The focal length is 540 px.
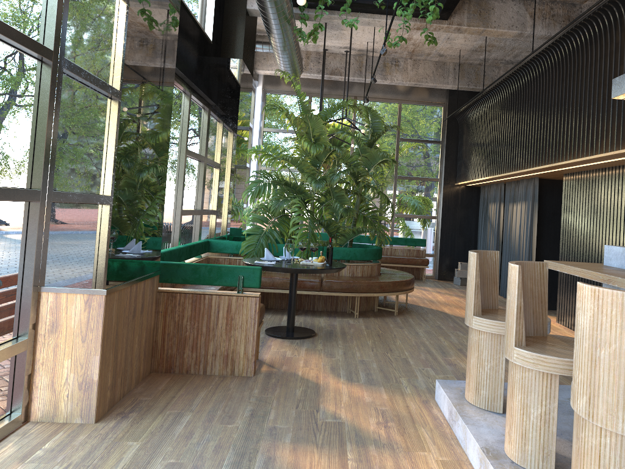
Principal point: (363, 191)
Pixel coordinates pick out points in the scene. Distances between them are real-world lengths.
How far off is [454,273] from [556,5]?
19.2 ft

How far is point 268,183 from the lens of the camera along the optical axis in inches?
291

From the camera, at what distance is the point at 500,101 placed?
347 inches

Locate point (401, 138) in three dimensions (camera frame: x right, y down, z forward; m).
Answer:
(0.79, -1.12, 11.62)

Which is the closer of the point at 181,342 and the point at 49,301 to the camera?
the point at 49,301

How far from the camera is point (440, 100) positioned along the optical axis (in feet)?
38.3

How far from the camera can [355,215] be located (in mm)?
7600

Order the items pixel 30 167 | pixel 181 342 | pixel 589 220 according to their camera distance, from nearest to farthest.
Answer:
pixel 30 167 < pixel 181 342 < pixel 589 220

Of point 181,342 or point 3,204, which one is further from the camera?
point 181,342

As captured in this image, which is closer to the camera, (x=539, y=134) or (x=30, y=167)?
(x=30, y=167)

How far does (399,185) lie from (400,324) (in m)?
5.38

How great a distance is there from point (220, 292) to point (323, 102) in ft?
25.7

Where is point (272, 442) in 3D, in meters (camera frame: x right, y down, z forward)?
(-0.52, 1.42, 3.07)

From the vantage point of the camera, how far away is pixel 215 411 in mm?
3470

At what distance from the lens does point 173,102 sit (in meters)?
5.78

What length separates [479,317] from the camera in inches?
135

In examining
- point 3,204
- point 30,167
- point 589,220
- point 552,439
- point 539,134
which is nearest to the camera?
point 552,439

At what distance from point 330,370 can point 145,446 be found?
1837 mm

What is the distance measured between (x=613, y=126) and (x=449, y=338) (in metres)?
2.79

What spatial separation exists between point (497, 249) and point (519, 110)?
3050 mm

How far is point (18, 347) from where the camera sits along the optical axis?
3.00m

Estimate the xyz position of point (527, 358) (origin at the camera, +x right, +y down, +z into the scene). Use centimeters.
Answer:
(78, 80, 260)

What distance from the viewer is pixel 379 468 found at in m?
2.83
